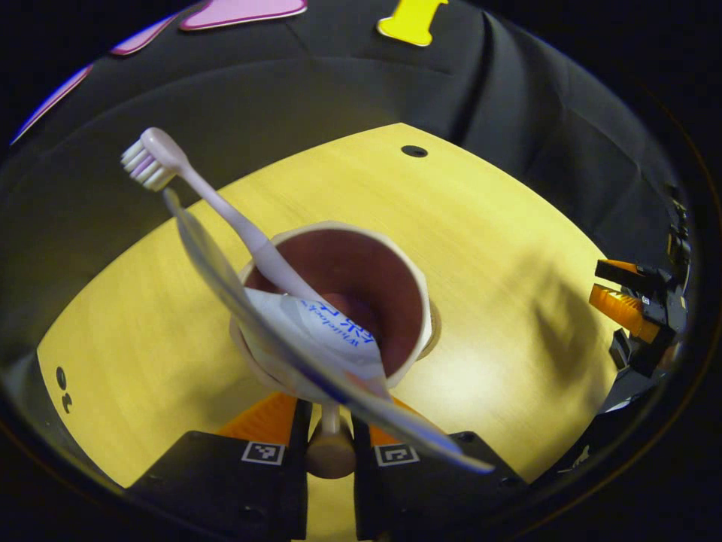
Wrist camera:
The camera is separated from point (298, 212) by 30.4 centimeters.
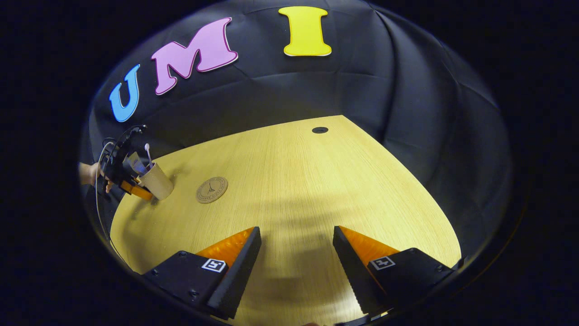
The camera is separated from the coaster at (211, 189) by 30.4 centimeters.
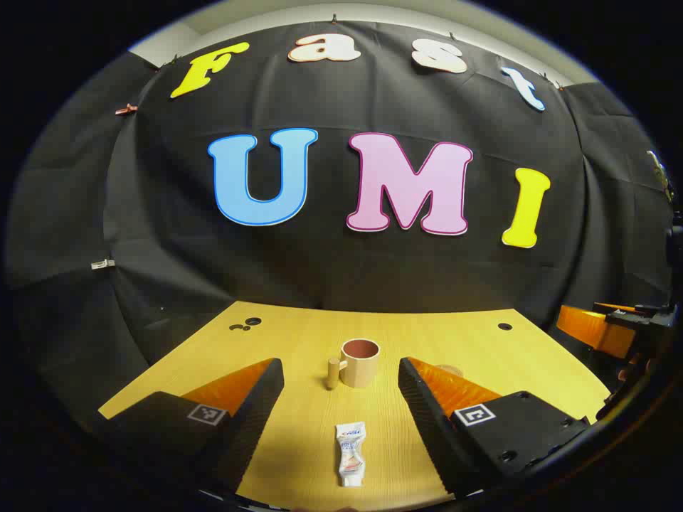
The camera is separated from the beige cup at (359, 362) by 36.6 centimeters.
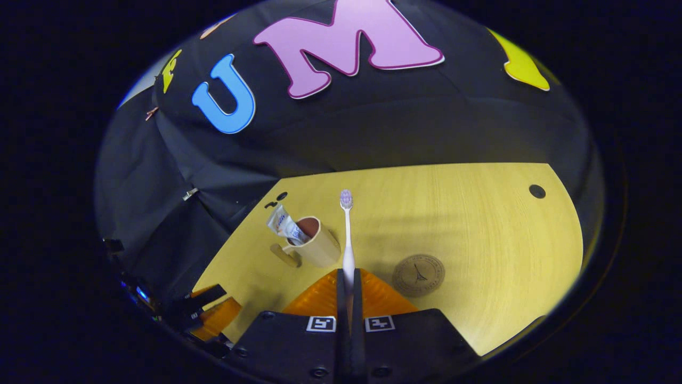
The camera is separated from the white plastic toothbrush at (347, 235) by 16.7 centimeters.
